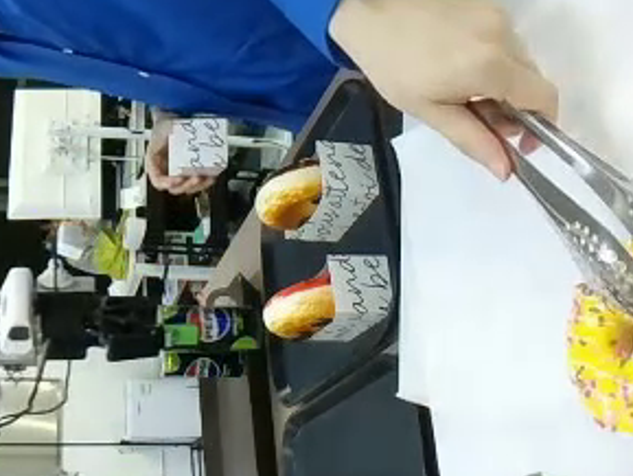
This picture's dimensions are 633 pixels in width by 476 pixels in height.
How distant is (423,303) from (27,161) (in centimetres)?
194.4

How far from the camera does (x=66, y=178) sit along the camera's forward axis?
7.348 feet

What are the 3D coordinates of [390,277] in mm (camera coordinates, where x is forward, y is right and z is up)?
(669, 63, -33)

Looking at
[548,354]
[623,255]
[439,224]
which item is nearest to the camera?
[623,255]

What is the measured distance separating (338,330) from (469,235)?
9.51 inches

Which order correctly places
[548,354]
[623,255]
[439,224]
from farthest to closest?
[439,224] > [548,354] > [623,255]

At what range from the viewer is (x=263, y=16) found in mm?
822

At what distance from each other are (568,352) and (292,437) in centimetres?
54.1

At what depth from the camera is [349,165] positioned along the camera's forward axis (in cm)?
69.0

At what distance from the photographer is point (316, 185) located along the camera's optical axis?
69.6 cm

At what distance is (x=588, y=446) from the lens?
404 mm

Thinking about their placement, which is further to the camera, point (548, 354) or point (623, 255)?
point (548, 354)

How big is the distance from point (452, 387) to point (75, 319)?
472mm

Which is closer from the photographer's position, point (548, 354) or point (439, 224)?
point (548, 354)

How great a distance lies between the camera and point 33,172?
7.259ft

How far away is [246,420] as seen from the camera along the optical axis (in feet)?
3.389

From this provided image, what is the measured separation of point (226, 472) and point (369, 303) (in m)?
0.555

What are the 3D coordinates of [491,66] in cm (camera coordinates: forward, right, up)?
(38.3, 8.7, 8.5)

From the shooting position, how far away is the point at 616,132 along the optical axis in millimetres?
382

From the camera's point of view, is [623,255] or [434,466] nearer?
[623,255]

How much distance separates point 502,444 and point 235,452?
0.661m

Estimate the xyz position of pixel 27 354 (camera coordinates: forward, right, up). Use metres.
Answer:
(0.781, -0.300, -0.119)

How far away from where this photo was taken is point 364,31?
0.428 meters
